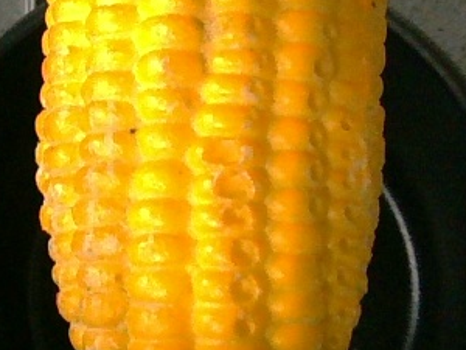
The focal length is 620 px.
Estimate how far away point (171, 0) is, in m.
0.072
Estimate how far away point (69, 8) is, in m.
0.081
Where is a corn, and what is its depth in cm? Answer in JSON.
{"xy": [216, 165], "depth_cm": 6.9}
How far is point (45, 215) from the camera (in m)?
0.083
